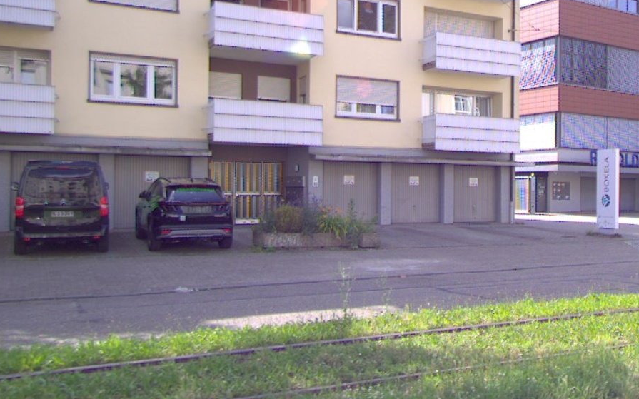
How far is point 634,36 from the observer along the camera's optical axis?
41.5m

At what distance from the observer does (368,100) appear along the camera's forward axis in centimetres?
2526

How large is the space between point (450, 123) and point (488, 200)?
399 cm

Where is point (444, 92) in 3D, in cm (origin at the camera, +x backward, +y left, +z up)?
(-2678, -485, 400)

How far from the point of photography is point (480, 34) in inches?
989

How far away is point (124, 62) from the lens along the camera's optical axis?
26.5 metres

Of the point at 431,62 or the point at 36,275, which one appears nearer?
the point at 36,275

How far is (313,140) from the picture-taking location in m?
24.1

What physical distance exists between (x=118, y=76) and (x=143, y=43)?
5606 mm

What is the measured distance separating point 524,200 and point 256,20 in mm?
20818

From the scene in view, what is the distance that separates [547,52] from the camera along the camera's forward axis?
39866 millimetres

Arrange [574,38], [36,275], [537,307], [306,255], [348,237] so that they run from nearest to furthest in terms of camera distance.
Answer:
[537,307]
[36,275]
[306,255]
[348,237]
[574,38]

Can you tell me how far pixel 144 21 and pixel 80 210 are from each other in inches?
311

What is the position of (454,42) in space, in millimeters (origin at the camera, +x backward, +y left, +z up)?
(-24776, -4848, 5435)

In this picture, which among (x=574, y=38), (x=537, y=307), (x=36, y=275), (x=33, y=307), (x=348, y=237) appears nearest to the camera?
(x=537, y=307)

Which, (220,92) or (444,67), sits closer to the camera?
(220,92)

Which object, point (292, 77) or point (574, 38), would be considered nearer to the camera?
point (292, 77)

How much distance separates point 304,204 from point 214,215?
2314mm

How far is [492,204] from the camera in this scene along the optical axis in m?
27.1

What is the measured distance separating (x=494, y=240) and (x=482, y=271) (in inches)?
233

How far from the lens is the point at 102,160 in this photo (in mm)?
21854

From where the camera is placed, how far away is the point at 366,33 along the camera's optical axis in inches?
971

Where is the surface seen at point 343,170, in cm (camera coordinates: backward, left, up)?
(-2488, -90, 96)
